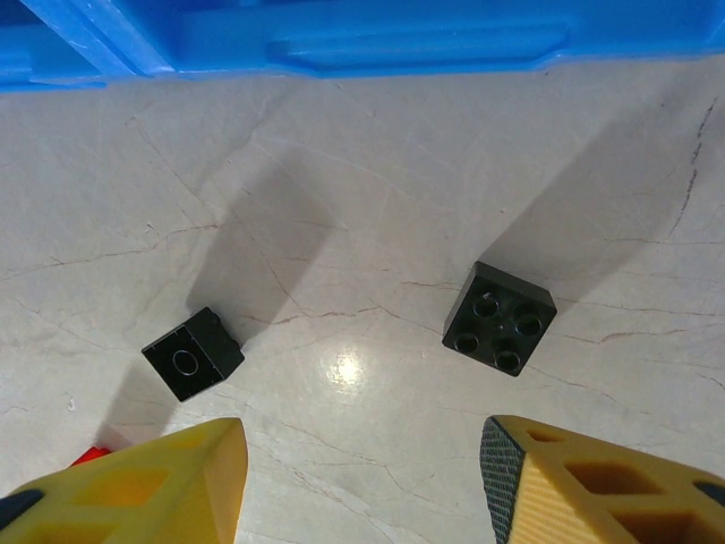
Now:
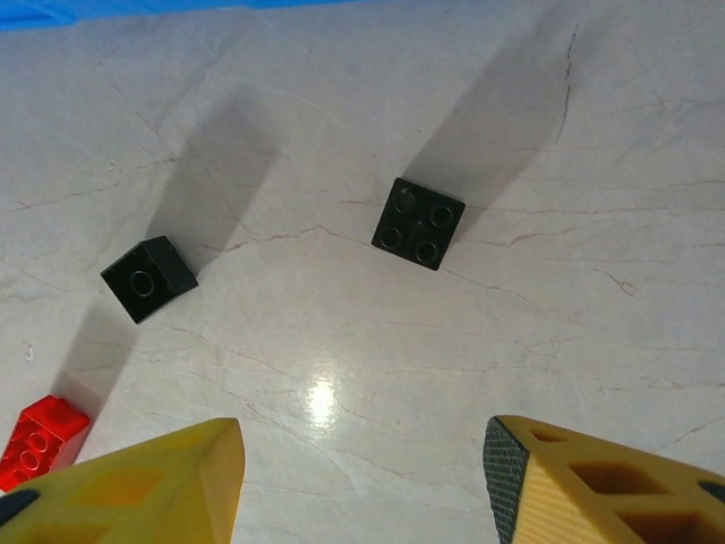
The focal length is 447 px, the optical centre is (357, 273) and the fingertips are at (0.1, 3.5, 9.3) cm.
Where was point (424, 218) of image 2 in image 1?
[507, 323]
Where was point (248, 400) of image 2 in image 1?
[296, 469]
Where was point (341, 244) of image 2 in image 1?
[403, 327]
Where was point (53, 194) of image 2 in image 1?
[87, 252]
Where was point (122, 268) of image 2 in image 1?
[164, 347]
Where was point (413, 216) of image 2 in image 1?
[493, 321]
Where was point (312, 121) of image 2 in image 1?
[374, 193]
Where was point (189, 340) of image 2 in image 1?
[234, 407]
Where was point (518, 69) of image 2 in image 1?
[631, 147]
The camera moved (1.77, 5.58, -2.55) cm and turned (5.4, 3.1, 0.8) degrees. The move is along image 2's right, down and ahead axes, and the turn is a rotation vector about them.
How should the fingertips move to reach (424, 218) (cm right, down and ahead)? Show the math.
Same point in image 1: (507, 323)
Lens distortion: small
With the camera's turn undone = (507, 323) rotated by (-5.4, -3.1, -0.8) degrees = (483, 363)
Shift in y = 363 − 218 = 145 px
Pixels from centre = 363 − 273 = 90 px
Depth = (focal length × move down − pixels from centre × move ahead) / shift = (447 × 5.58 − 90 × (-2.55)) / 145 = (2494.26 − (-229.5)) / 145 = 2723.76 / 145 = 18.8 cm
Right of the camera = (x − centre x) × depth / focal length = (424 − 357) × 18.8 / 447 = 2.8 cm
Down from the camera = (y − centre y) × depth / focal length = (218 − 273) × 18.8 / 447 = -2.3 cm
From the fingertips = (right, down, depth) − fingertips = (2.8, -2.3, 18.8) − (0.1, 3.5, 9.3) = (2.7, -5.8, 9.5) cm
Between the fingers? no
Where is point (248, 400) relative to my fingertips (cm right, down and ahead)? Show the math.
Same point in image 1: (296, 469)
Lens distortion: small
With the camera's turn undone = (296, 469) rotated by (-5.4, -3.1, -0.8) degrees = (271, 525)
Shift in y = 525 − 400 = 125 px
Pixels from centre = 525 − 273 = 252 px
Depth = (focal length × move down − pixels from centre × move ahead) / shift = (447 × 5.58 − 252 × (-2.55)) / 125 = (2494.26 − (-642.6)) / 125 = 3136.86 / 125 = 25.1 cm
Right of the camera = (x − centre x) × depth / focal length = (248 − 357) × 25.1 / 447 = -6.1 cm
Down from the camera = (y − centre y) × depth / focal length = (400 − 273) × 25.1 / 447 = 7.1 cm
From the fingertips = (right, down, depth) − fingertips = (-6.1, 7.1, 25.1) − (0.1, 3.5, 9.3) = (-6.2, 3.6, 15.8) cm
Between the fingers? no
